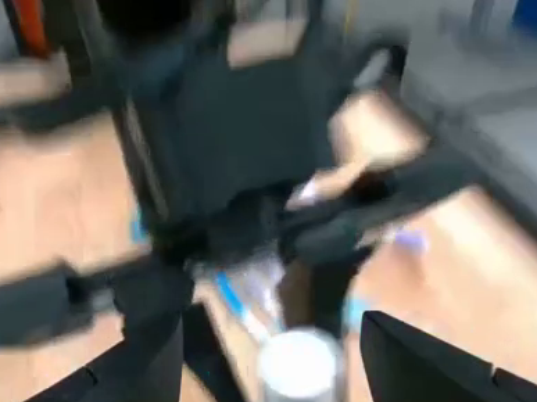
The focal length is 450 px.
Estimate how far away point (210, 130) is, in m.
0.105
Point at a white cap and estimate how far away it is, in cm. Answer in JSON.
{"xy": [301, 361], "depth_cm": 12.6}
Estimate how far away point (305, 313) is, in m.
0.166
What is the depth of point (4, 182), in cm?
50.2
